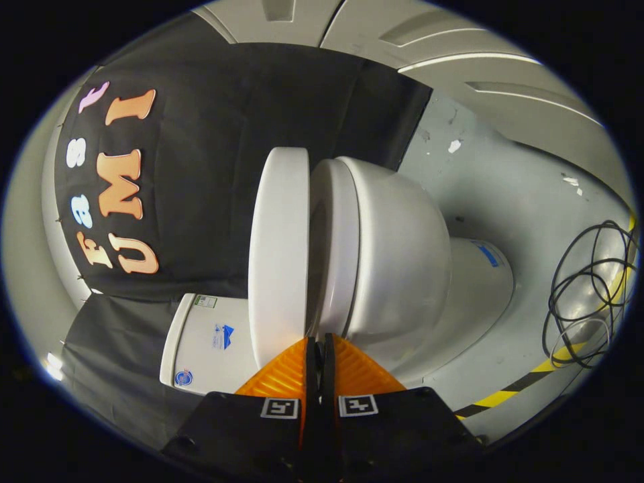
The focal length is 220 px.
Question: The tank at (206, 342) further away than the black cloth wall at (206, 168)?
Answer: Nope

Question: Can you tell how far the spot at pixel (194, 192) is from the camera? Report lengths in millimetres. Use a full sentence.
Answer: Measured from the camera, the spot at pixel (194, 192) is 926 mm away.

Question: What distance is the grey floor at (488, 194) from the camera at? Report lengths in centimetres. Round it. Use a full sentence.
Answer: The grey floor at (488, 194) sits 47 cm from the camera.

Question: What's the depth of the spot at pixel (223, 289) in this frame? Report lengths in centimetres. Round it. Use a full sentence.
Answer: The spot at pixel (223, 289) lies at roughly 139 cm from the camera.

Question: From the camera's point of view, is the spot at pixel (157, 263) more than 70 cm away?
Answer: Yep

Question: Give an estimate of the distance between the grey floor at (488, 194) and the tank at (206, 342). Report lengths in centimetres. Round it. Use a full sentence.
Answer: The estimated distance from the tank at (206, 342) to the grey floor at (488, 194) is 93 cm.

